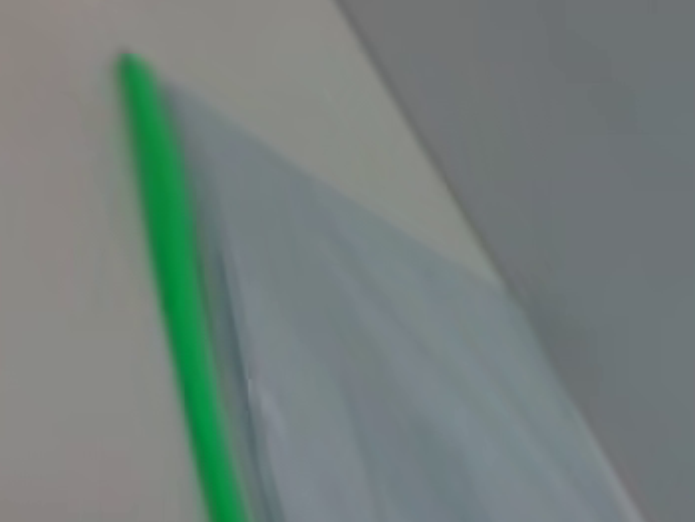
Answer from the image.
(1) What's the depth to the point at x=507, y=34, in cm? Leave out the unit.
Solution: 60.8
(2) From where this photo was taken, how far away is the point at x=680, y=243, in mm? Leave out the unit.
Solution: 531
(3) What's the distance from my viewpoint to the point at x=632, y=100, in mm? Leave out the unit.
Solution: 559
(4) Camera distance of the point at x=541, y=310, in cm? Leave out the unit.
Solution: 56.3
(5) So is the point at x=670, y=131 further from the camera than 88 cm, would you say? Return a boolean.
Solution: False
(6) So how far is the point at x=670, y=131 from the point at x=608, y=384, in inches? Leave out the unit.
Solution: 4.6
